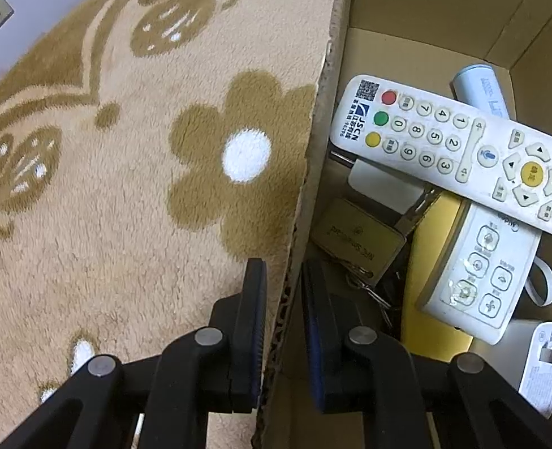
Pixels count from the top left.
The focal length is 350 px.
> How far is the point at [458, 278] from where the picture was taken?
It's 0.147 metres away.
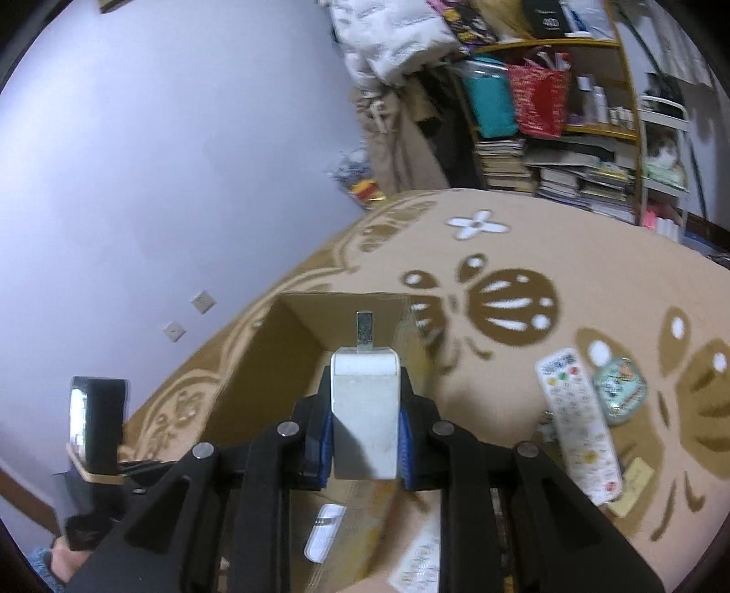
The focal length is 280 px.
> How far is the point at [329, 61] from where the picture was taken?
It's 1.010 metres away.
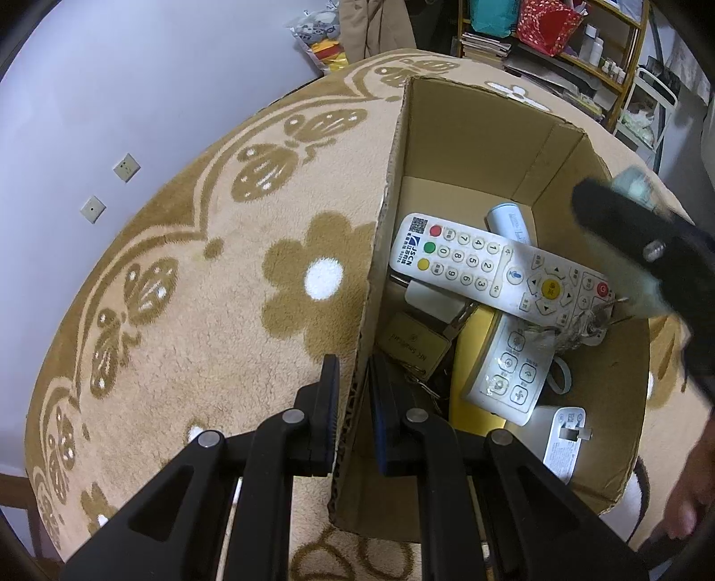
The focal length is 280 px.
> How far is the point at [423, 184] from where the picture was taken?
It's 0.232 metres away.
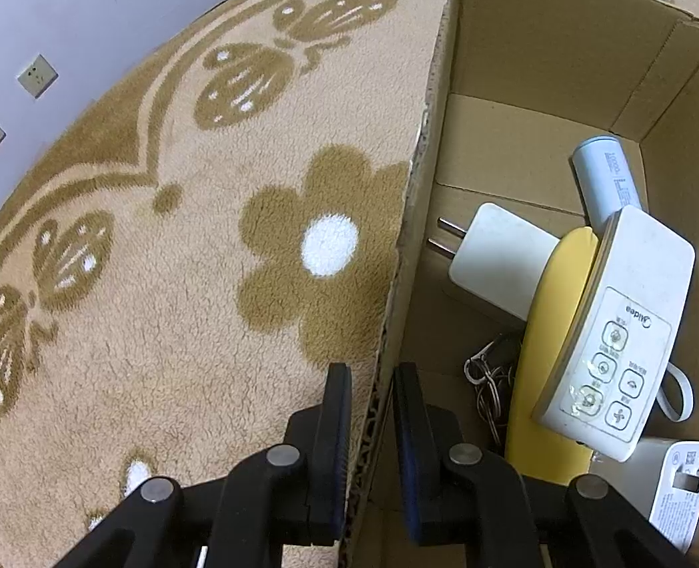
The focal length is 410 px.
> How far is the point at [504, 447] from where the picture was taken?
It's 0.163 metres away.
